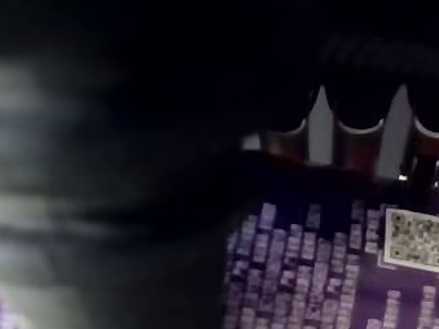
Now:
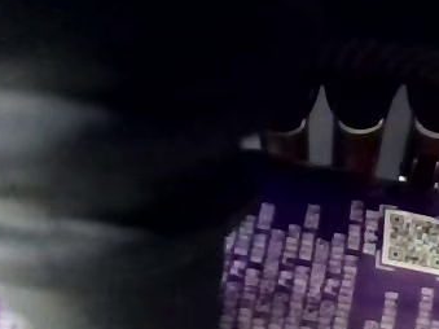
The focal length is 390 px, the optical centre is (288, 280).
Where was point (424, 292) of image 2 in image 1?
moved
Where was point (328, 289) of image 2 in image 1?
moved
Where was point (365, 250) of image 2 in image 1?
moved
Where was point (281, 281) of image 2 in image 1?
moved
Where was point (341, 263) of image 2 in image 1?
moved
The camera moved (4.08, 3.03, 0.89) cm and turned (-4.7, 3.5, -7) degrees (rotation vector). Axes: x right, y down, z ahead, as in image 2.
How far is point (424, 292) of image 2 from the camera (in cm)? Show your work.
In image 1: it moved, so can't triangulate
Estimated depth ≈ 7.7 cm
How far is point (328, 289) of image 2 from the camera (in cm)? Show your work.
In image 1: it moved, so can't triangulate
Estimated depth ≈ 7.5 cm
